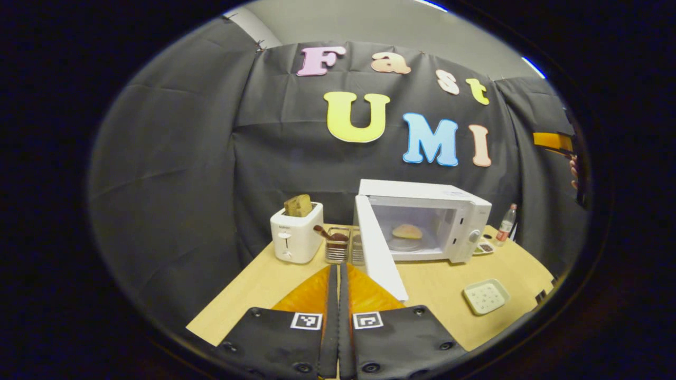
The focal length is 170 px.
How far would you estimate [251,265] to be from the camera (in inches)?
18.20

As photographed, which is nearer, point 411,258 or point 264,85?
point 411,258

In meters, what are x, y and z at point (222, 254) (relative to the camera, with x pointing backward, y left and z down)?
(-0.665, 0.610, 0.366)

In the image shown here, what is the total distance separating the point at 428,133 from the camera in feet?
2.63

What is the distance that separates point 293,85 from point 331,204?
2.597ft

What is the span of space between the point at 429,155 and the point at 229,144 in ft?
3.58

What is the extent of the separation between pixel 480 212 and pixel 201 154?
112.2 cm

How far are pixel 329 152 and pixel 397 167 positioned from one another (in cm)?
36.4

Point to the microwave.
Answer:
(422,224)

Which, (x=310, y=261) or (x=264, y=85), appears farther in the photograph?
(x=264, y=85)

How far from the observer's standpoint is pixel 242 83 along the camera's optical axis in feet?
2.20

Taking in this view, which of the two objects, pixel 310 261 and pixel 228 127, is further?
pixel 228 127

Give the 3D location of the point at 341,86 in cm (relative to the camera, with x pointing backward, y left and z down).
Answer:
(-76.6, -1.1, -66.3)

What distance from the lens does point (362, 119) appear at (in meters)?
0.81

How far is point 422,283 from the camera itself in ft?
1.32

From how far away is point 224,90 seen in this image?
574 mm

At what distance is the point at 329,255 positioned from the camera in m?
0.54

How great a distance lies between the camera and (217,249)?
0.64 metres
